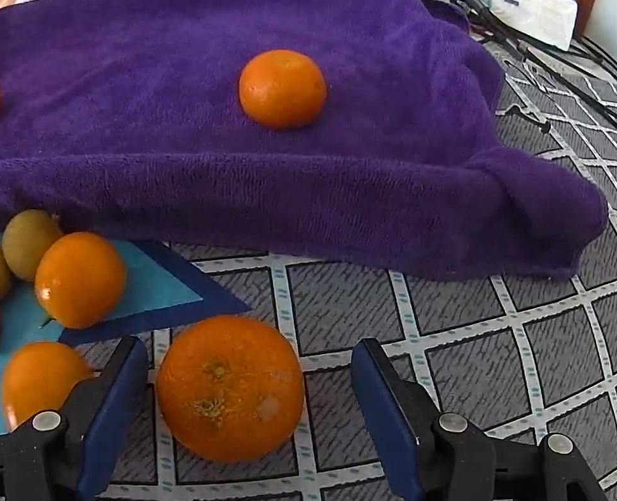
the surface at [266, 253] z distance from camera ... 14.4 centimetres
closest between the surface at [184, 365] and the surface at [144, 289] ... The surface at [184, 365]
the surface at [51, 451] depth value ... 5.7 centimetres
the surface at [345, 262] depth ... 14.5 centimetres
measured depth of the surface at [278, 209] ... 12.9 centimetres
